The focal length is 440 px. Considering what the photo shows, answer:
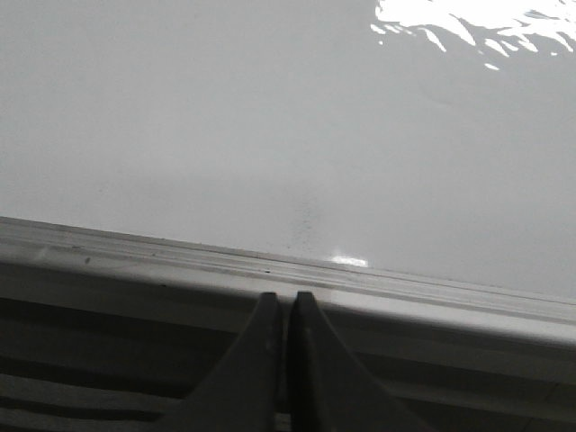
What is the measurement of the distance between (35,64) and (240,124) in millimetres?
101

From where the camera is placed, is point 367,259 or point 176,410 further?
point 367,259

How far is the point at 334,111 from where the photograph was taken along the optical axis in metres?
0.200

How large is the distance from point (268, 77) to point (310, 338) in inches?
5.62

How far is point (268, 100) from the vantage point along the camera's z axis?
20.3 cm

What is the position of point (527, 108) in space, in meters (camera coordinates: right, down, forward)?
(0.104, -0.039, 0.195)

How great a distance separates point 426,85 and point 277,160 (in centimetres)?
7.4

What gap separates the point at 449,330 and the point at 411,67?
0.115m

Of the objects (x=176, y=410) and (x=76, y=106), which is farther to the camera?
(x=76, y=106)

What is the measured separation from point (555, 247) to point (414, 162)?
2.70 inches

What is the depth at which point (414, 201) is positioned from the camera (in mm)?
195

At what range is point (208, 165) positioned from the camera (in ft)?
0.661

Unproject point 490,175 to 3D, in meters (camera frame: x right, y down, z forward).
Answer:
(0.088, -0.010, 0.194)

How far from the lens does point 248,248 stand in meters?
0.198

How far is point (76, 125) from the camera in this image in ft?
0.677

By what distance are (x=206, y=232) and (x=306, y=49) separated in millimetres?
95

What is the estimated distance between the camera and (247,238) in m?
0.198

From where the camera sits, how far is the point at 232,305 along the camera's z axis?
0.192 meters

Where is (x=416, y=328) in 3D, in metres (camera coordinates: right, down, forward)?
(0.053, 0.054, 0.185)

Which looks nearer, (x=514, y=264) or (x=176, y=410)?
(x=176, y=410)

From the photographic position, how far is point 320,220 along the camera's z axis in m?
0.197
